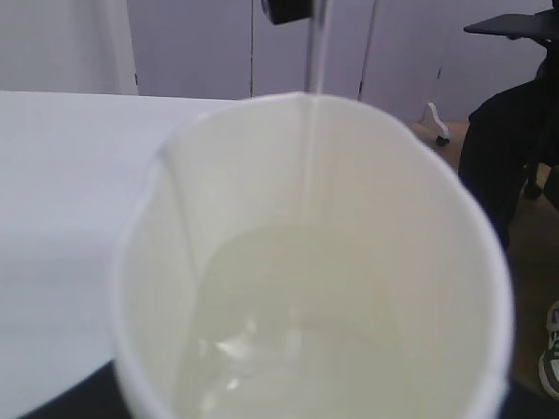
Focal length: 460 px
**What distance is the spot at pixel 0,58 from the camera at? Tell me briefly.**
31.3 inches from the camera.

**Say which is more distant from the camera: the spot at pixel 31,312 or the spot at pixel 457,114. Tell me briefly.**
The spot at pixel 457,114 is farther.

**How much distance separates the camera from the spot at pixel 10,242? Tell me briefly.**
Close to 10.9 inches.

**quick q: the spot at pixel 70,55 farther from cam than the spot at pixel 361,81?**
No

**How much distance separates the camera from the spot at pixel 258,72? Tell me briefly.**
About 59.9 inches.

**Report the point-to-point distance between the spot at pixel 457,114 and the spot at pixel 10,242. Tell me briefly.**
Approximately 77.2 inches.

